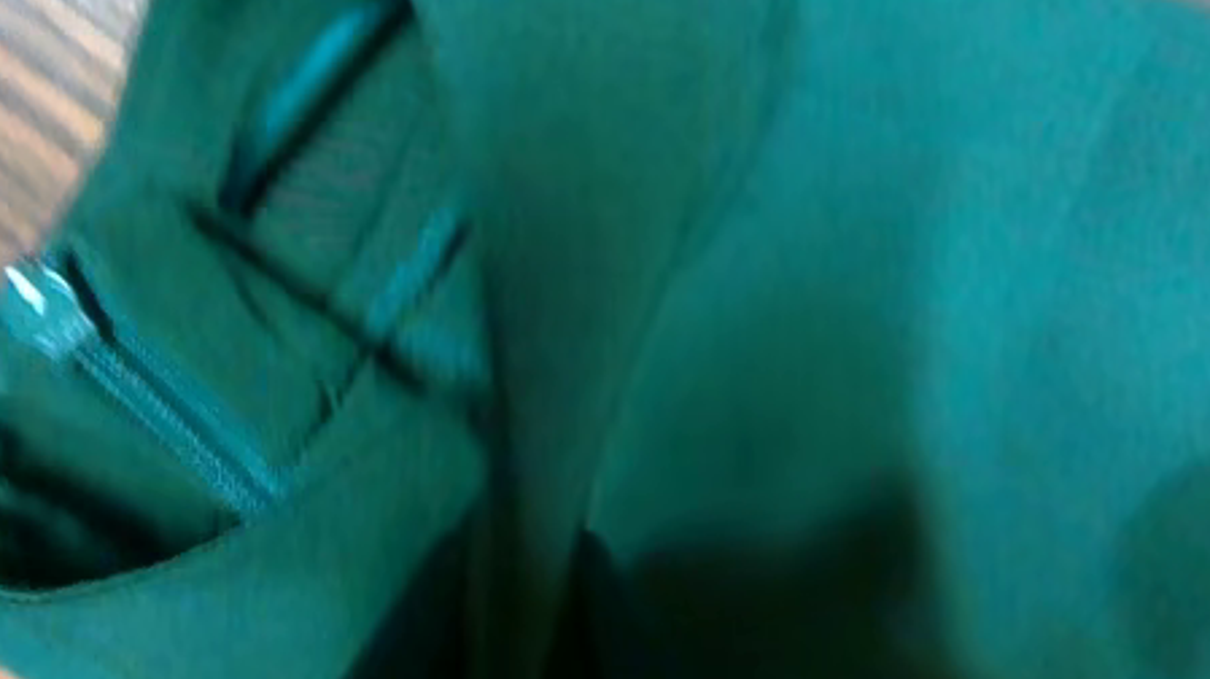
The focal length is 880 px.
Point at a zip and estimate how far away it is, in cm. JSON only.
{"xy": [49, 316], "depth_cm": 12.7}
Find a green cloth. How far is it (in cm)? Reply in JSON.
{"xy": [912, 278], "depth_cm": 13.6}
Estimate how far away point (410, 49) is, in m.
0.120
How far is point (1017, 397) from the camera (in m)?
0.145
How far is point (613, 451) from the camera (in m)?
0.139
